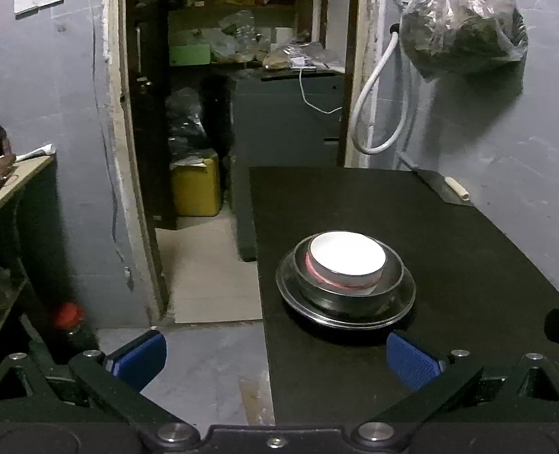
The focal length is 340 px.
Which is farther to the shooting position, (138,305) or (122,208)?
(138,305)

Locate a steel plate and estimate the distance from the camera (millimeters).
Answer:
[402, 296], 371 millimeters

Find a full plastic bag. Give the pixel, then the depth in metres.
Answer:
(464,22), 0.462 metres

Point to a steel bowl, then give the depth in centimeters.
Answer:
(345, 295), 32.8 centimeters

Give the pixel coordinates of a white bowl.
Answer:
(348, 258)

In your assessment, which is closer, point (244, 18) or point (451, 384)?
point (451, 384)

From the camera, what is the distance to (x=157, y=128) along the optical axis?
5.500 feet

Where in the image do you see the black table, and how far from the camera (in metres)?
[478, 247], 0.528 metres

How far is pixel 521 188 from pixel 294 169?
489 millimetres

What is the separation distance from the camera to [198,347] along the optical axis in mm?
1234

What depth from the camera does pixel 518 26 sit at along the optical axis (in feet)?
1.406

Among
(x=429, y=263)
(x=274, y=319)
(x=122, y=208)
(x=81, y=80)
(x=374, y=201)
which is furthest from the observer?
(x=122, y=208)

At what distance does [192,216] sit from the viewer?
80.55 inches

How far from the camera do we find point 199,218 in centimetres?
203.3

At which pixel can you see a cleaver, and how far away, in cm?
(447, 187), 73.0 cm

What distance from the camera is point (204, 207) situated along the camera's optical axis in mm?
2012

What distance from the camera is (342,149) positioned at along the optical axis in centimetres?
117.6

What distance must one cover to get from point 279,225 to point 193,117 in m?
1.518

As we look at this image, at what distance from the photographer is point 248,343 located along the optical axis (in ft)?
4.174

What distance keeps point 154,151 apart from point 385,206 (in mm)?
1437

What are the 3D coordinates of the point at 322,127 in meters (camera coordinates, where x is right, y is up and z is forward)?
(0.180, 0.419, 1.390)

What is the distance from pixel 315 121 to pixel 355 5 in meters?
0.564

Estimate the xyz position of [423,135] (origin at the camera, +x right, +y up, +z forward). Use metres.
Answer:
(0.402, 0.260, 0.877)
